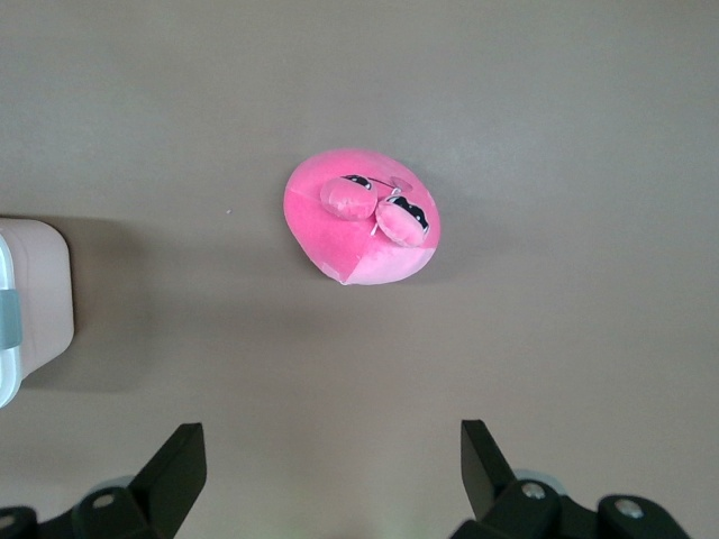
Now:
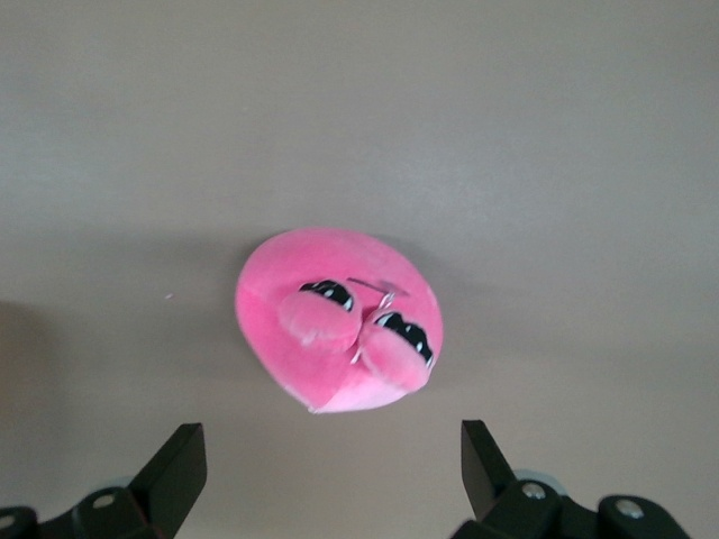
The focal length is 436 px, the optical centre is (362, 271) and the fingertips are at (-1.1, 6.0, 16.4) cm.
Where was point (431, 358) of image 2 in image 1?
[427, 228]
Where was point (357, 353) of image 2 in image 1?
[375, 226]
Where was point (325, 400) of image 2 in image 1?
[351, 268]
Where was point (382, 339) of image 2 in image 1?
[392, 210]
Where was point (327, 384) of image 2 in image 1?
[353, 253]
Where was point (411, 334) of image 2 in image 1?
[413, 209]
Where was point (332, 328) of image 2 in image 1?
[357, 198]
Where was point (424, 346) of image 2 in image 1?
[421, 218]
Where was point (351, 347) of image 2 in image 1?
[370, 216]
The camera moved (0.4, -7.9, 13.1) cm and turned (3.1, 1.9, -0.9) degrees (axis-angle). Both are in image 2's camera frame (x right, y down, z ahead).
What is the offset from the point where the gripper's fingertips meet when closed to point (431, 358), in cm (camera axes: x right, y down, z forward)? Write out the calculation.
Same point in image 1: (427, 228)
Lens distortion: small
With the camera's turn undone = (427, 228) rotated by (-3.1, -1.9, 0.9) degrees = (413, 253)
Parallax in y = 253 - 358 = -105 px
Pixels from centre = 253 - 271 = -18 px
Depth = (focal length × move down - pixels from centre × move ahead) / parallax = (436 × (-7.9) - (-18) × 13.1) / (-105) = (-3444.4 - (-235.8)) / (-105) = -3208.6 / (-105) = 30.6 cm
Right of the camera = (x - centre x) × depth / focal length = (431 - 362) × 30.6 / 436 = 4.8 cm
Down from the camera = (y - centre y) × depth / focal length = (358 - 271) × 30.6 / 436 = 6.1 cm
Offset = (right, down, depth) - fingertips = (4.8, 6.1, 30.6) - (-1.1, 6.0, 16.4) = (5.9, 0.1, 14.2) cm
If I closed now, would that point be between the fingertips? no
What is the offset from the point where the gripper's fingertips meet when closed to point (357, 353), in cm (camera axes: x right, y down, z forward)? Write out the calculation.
Same point in image 1: (375, 226)
Lens distortion: small
With the camera's turn undone = (375, 226) rotated by (-3.1, -1.9, 0.9) degrees = (361, 250)
Parallax in y = 250 - 353 = -103 px
Pixels from centre = 250 - 271 = -21 px
Depth = (focal length × move down - pixels from centre × move ahead) / parallax = (436 × (-7.9) - (-21) × 13.1) / (-103) = (-3444.4 - (-275.1)) / (-103) = -3169.3 / (-103) = 30.8 cm
Right of the camera = (x - centre x) × depth / focal length = (357 - 362) × 30.8 / 436 = -0.4 cm
Down from the camera = (y - centre y) × depth / focal length = (353 - 271) × 30.8 / 436 = 5.8 cm
Offset = (right, down, depth) - fingertips = (-0.4, 5.8, 30.8) - (-1.1, 6.0, 16.4) = (0.7, -0.2, 14.4) cm
If I closed now, would that point be between the fingertips? no
